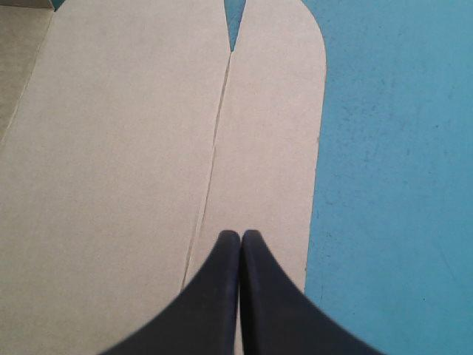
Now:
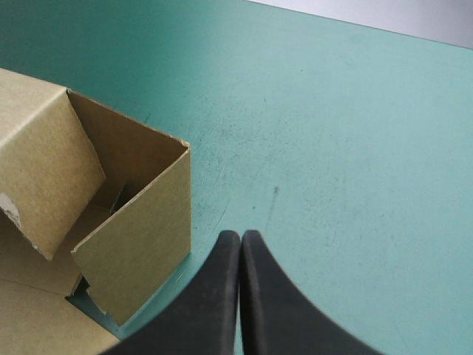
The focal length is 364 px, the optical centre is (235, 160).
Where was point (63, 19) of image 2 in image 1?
out of view
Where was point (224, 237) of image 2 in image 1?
on the gripper
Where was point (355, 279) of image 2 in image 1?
[396, 200]
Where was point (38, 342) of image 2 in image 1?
[37, 261]
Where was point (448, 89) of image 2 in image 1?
out of view
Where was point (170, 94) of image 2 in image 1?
out of view
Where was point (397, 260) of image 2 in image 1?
[449, 180]
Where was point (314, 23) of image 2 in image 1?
out of view
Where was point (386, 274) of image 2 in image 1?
[434, 196]
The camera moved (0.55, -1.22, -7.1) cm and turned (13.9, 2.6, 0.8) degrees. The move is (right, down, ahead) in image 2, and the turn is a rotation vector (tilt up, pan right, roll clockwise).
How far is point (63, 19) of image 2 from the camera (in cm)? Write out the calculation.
Match in image 1: out of view, so can't triangulate
Estimated depth ~ 58.1 cm
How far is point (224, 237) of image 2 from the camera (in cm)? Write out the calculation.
Match in image 1: it moves with the camera, so can't triangulate
Estimated depth ~ 11.2 cm
